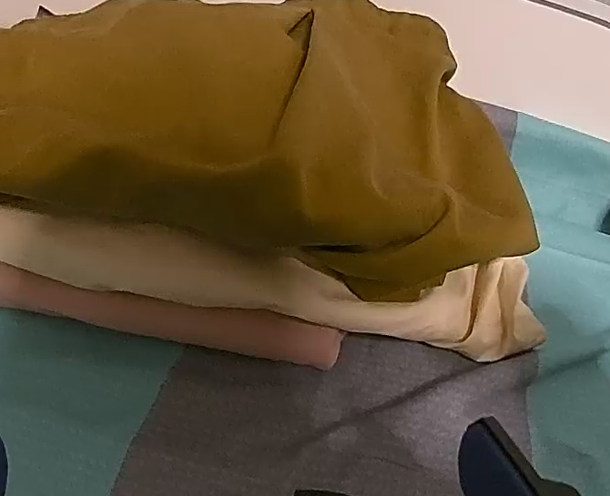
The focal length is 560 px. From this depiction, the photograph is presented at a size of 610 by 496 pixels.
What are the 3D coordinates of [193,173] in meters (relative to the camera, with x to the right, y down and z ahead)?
(-0.037, -0.025, 0.183)

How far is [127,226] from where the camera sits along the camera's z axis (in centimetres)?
20.7

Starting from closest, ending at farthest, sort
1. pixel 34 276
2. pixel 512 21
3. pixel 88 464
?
pixel 88 464
pixel 34 276
pixel 512 21

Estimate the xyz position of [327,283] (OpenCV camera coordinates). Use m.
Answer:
(0.009, 0.014, 0.216)

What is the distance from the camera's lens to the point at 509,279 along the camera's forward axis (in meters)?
0.25

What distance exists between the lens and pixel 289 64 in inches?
9.06

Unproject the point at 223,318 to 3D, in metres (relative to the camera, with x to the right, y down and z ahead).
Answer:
(-0.033, 0.029, 0.226)

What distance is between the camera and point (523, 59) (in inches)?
15.67

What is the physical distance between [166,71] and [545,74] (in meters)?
0.32

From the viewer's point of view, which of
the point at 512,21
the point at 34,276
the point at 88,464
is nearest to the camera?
the point at 88,464

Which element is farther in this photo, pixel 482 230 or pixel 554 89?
pixel 554 89

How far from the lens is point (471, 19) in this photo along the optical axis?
0.39m

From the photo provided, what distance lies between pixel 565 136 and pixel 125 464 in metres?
0.38

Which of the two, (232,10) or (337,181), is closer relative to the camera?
(337,181)

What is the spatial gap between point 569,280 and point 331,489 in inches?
8.05

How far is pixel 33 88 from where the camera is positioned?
20.9 centimetres

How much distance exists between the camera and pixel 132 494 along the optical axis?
0.18 metres

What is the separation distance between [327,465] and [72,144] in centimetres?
14.9

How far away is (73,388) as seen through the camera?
0.683 ft

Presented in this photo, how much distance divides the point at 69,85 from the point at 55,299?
0.09 meters

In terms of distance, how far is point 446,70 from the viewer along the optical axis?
0.30m

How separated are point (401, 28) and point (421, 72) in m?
0.06

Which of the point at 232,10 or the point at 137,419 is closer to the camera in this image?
the point at 137,419
